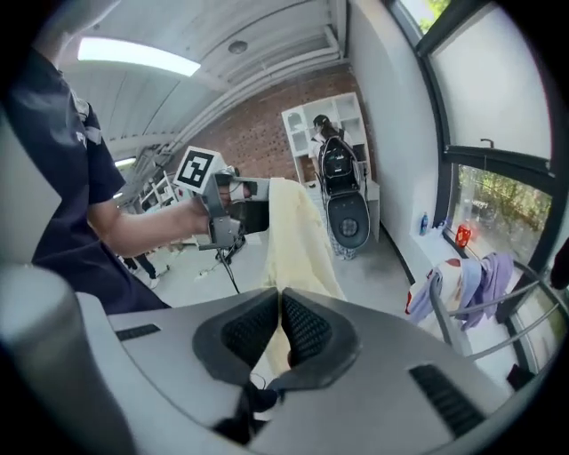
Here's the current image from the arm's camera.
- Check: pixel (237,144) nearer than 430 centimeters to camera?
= Yes
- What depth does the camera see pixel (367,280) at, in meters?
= 1.14
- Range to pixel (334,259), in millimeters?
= 1562
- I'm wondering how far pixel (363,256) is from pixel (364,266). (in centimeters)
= 17
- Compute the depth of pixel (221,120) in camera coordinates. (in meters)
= 2.14
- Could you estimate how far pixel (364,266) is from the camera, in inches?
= 51
